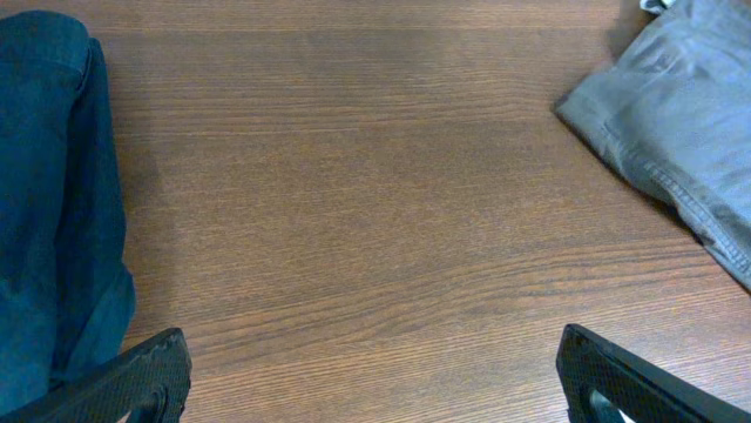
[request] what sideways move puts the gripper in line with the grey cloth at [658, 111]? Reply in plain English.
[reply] The lateral offset of the grey cloth at [658, 111] from the gripper fingertips is 0.271 m to the right.
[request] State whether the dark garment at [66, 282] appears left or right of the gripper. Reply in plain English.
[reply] The lateral correction needed for the dark garment at [66, 282] is to the left.
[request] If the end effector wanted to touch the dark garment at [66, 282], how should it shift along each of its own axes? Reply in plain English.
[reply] The hand-frame displacement from the fingertips to the dark garment at [66, 282] is 0.181 m to the left, 0.062 m down and 0.109 m forward.
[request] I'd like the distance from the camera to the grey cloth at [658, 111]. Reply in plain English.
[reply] From the look of it, the grey cloth at [658, 111] is 0.363 m from the camera.
